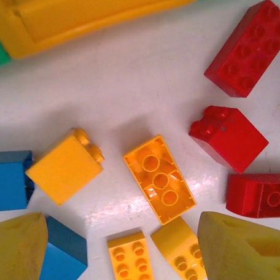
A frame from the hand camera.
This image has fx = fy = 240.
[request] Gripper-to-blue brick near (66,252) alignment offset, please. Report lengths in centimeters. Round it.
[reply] Approximately 4cm left and 7cm down.
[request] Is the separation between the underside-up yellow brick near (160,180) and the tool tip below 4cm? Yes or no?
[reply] No
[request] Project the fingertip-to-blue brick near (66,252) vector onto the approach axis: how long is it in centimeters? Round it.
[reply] 4cm along the approach axis.
